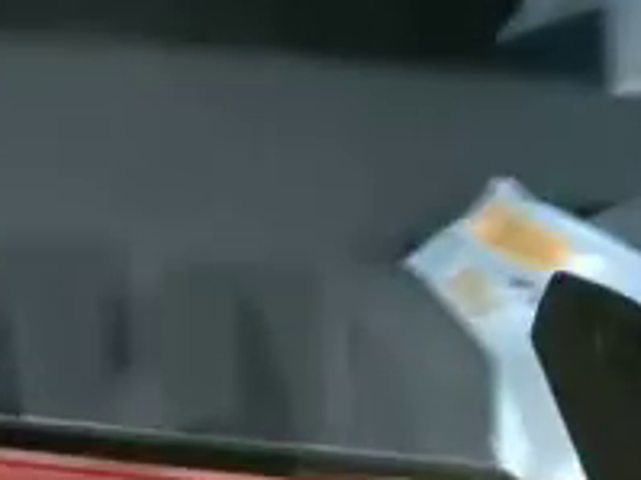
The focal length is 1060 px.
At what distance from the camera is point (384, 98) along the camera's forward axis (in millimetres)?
369

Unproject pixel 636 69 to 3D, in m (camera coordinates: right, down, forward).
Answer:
(0.094, -0.052, 0.375)

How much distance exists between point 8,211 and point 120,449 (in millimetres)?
84

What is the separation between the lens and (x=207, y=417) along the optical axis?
31.2cm

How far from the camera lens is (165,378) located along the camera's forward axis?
314 millimetres

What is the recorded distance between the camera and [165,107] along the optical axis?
1.156 feet

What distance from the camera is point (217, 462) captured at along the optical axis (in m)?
0.31

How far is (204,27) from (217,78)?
20 mm

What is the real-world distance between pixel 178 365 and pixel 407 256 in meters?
0.08

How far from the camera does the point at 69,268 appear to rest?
0.32m

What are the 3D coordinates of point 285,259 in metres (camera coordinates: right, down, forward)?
(-0.012, 0.006, 0.338)

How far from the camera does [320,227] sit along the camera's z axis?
345 mm

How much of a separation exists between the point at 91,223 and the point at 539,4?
15.9 cm

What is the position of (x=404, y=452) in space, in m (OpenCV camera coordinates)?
(0.023, 0.062, 0.321)

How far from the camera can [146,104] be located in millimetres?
351

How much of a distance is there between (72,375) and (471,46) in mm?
174

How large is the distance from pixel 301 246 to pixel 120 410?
3.06 inches

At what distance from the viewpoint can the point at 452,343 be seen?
1.109 ft
